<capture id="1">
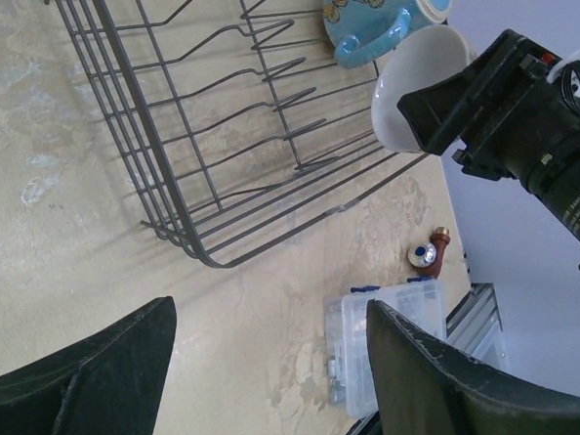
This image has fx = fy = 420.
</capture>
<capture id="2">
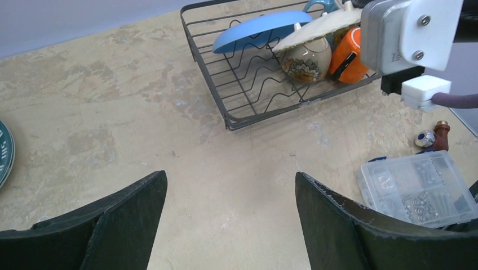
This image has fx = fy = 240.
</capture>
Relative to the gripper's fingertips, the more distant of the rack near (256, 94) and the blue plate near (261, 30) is the rack.
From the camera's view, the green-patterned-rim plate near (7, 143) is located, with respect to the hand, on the left.
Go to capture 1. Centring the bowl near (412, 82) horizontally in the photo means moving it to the left.
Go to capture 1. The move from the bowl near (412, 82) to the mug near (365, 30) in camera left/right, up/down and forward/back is 3.2 cm to the left, 8.1 cm up and 6.6 cm forward.
